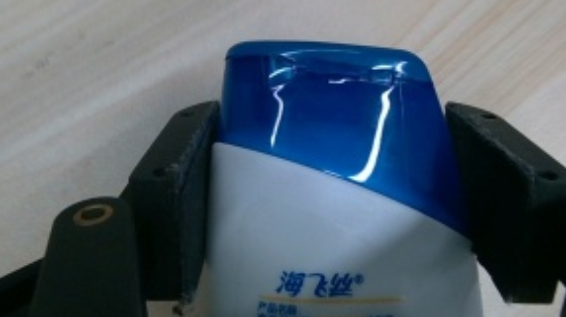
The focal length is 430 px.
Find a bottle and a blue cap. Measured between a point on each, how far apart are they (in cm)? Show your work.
Bottle: pixel (339, 264), depth ≈ 7.5 cm
Blue cap: pixel (331, 105), depth ≈ 8.4 cm
Gap in the image plane ≈ 2.8 cm
Depth gap = 8.4 − 7.5 = 0.9 cm
Distance = √(gap in the image plane² + depth gap²) = √(2.8² + 0.9²) = 2.9 cm
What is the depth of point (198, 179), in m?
0.081
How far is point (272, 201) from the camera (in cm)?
7.9
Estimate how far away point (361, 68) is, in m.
0.087
